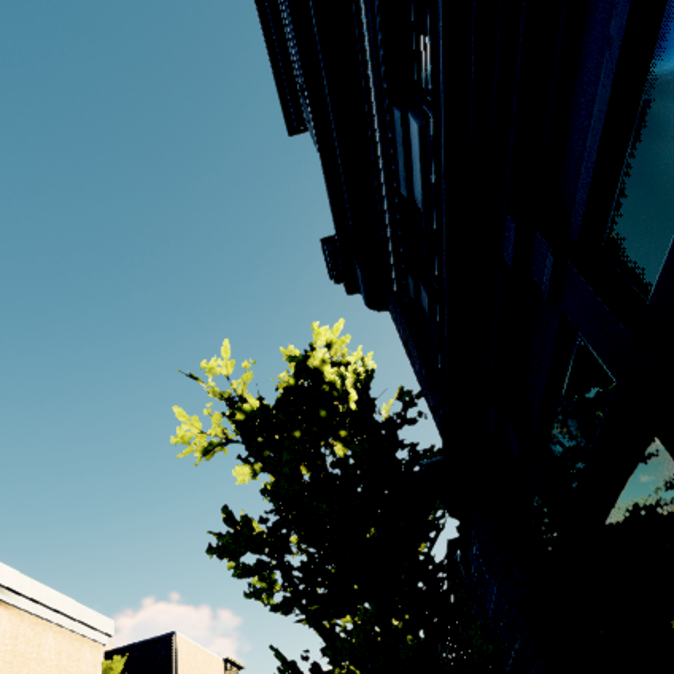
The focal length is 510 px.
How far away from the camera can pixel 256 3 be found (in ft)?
39.0

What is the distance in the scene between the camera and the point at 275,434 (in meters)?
9.93

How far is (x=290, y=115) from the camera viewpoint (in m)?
13.4

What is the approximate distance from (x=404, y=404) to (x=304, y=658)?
5.70 m

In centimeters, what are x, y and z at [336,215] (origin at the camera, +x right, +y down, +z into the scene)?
(3, -162, 743)

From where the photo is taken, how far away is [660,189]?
1.73 metres

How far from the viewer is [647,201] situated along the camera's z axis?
5.92ft

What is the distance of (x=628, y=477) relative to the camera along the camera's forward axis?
228cm

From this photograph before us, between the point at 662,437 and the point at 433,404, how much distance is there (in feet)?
13.6

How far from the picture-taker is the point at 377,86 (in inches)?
190

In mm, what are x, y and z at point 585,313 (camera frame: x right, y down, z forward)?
(1065, -82, 2132)

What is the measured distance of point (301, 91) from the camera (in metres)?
12.0

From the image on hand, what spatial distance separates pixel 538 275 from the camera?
8.08ft

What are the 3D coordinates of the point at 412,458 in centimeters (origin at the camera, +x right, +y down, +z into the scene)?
(140, 225, 890)

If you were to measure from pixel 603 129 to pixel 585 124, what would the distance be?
17 centimetres

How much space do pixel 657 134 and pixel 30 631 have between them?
2149 centimetres

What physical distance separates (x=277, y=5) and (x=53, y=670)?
68.7ft
